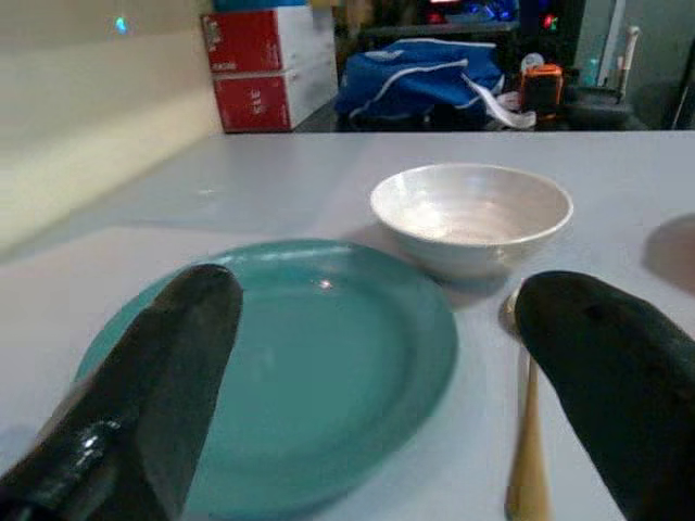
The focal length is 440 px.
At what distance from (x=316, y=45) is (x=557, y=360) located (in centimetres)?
93.4

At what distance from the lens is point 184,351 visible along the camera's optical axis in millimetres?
69

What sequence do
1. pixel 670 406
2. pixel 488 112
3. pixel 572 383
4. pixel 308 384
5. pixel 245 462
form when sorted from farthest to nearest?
pixel 488 112 > pixel 308 384 > pixel 245 462 > pixel 572 383 > pixel 670 406

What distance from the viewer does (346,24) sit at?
104.9cm

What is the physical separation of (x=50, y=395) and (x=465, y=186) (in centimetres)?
34.7

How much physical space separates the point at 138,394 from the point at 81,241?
48.6 cm

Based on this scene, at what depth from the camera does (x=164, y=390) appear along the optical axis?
0.06 metres

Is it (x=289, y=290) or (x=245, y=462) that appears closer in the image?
(x=245, y=462)

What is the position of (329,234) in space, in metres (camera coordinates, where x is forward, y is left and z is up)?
(0.430, 0.018, 0.021)

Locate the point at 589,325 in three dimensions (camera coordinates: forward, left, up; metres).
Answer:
(0.076, -0.042, -0.012)

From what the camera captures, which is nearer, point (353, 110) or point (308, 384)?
point (308, 384)

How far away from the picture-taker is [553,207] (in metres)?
0.33

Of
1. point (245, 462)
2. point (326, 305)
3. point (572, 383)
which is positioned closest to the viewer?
point (572, 383)

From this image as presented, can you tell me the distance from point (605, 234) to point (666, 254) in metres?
0.05

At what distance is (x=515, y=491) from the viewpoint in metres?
0.20

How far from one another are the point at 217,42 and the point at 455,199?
1.966ft

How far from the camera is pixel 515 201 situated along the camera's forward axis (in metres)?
0.37

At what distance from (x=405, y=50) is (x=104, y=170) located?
0.54 meters

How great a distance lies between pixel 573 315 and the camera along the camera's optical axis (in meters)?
0.08

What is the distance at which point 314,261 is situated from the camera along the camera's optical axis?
345 mm

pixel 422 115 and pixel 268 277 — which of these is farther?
pixel 422 115

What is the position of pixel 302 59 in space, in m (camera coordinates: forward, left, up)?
(0.843, 0.087, 0.379)

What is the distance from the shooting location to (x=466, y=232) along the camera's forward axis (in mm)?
384
